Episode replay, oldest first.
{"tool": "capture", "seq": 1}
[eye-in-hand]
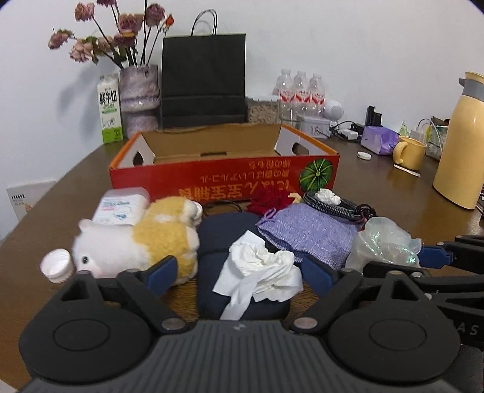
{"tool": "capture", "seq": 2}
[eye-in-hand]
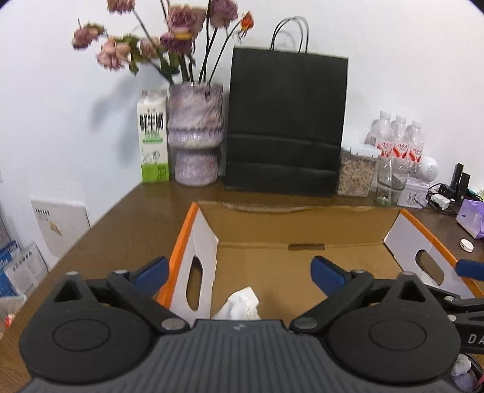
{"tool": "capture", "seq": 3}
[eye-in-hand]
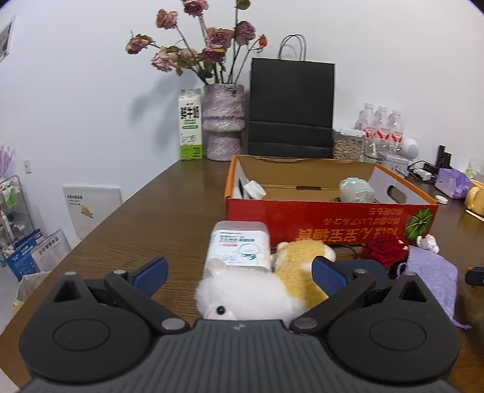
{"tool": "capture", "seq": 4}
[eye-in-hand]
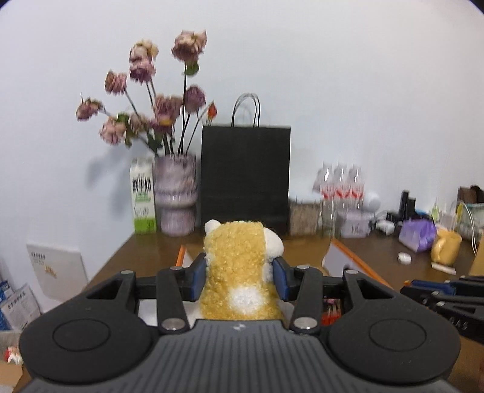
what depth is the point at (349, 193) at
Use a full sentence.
In camera coordinates, the point at (349, 193) has a depth of 74.8 centimetres.
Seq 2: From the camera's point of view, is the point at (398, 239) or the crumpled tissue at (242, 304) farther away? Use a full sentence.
Between the point at (398, 239) and the crumpled tissue at (242, 304), the one that lies farther from the camera is the point at (398, 239).
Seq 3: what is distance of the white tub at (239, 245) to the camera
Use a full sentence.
The white tub at (239, 245) is at a depth of 23.0 centimetres.
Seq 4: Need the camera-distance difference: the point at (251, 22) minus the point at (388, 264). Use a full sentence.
The camera's distance to the point at (251, 22) is greater than its distance to the point at (388, 264) by 13.2 centimetres.
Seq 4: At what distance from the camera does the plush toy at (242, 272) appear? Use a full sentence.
The distance between the lens and the plush toy at (242, 272) is 12.9 centimetres.
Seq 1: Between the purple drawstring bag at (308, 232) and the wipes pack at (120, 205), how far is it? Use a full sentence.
Going straight from the wipes pack at (120, 205) to the purple drawstring bag at (308, 232) covers 21.3 centimetres.
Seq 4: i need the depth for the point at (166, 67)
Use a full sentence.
The range from the camera to the point at (166, 67) is 66.2 centimetres.
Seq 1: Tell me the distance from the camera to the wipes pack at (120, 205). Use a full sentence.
The wipes pack at (120, 205) lies at roughly 23.7 centimetres from the camera.
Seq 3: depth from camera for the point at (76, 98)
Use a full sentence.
The distance between the lens and the point at (76, 98) is 77.7 centimetres.
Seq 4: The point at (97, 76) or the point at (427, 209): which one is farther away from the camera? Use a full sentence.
When the point at (97, 76) and the point at (427, 209) are compared by camera distance, the farther is the point at (427, 209).
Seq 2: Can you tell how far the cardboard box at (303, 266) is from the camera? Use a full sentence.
The cardboard box at (303, 266) has a depth from the camera of 30.2 centimetres.
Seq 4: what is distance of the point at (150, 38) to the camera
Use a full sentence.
In camera coordinates, the point at (150, 38) has a depth of 62.4 centimetres.
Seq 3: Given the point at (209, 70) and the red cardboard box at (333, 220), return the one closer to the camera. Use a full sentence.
The point at (209, 70) and the red cardboard box at (333, 220) differ in depth, and the closer of them is the red cardboard box at (333, 220).
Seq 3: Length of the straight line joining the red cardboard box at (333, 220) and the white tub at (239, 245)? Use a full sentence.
Measured in 3D, the distance from the red cardboard box at (333, 220) to the white tub at (239, 245) is 12.6 centimetres.
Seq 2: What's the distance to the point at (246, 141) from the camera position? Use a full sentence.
The point at (246, 141) sits 49.3 centimetres from the camera.
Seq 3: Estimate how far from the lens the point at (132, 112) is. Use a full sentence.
Relative to the camera, the point at (132, 112) sits at a depth of 79.3 centimetres.
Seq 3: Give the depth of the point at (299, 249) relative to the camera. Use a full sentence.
The camera's distance to the point at (299, 249) comes out to 20.8 centimetres.
